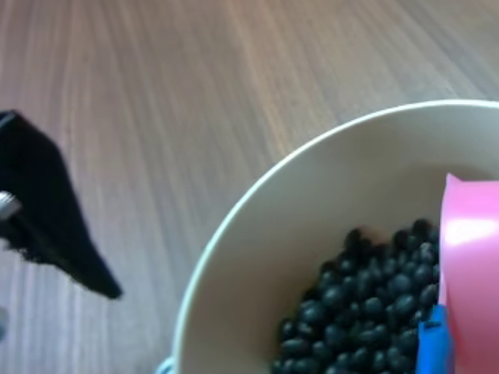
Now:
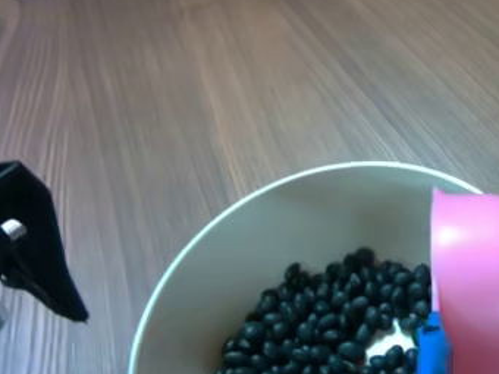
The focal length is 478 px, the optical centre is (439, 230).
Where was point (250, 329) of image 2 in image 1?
[309, 311]
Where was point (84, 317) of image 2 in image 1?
[118, 294]
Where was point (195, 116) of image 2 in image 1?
[225, 54]
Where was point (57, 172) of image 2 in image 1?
[81, 121]
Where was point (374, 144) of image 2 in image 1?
[431, 81]
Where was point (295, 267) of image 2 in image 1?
[356, 235]
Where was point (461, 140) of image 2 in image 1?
out of view
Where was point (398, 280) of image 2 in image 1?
hidden
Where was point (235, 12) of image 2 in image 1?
out of view
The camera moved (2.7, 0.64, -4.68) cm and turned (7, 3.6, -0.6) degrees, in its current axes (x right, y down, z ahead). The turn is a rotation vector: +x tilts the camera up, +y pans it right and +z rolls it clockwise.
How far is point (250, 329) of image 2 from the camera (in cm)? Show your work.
In image 1: (309, 311)
Lens distortion: small
Corrected for the turn = (309, 311) rotated by (-7, -3.6, 0.6) degrees = (271, 373)
Shift in y = 373 - 329 = 44 px
Pixels from centre = 373 - 230 = 143 px
Depth = (focal length * move down - pixels from centre * move ahead) / shift = (478 * 0.64 - 143 * (-4.68)) / 44 = (305.92 - (-669.24)) / 44 = 975.16 / 44 = 22.2 cm
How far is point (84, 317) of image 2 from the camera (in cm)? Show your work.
In image 1: (118, 294)
Lens distortion: too large to triangulate
Depth ≈ 24.1 cm
